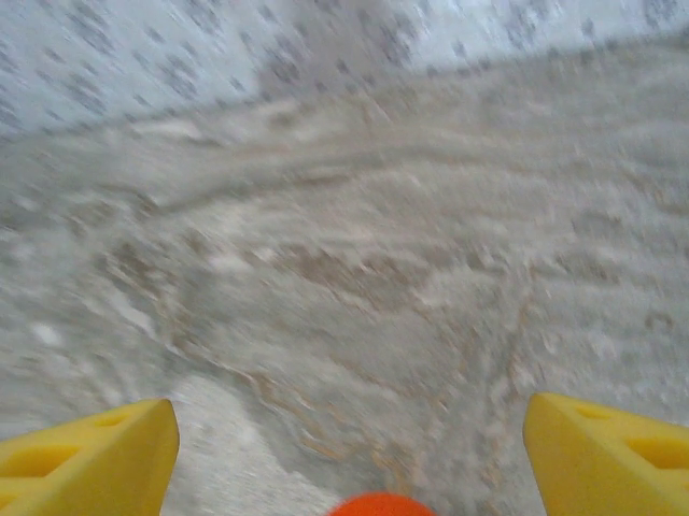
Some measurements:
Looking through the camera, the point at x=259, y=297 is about twelve inches away.
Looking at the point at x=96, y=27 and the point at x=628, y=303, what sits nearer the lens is the point at x=628, y=303.
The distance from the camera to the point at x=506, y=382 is ten inches.
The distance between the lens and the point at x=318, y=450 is ten inches.
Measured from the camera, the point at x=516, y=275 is eleven inches away.
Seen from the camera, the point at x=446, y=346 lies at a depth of ten inches.
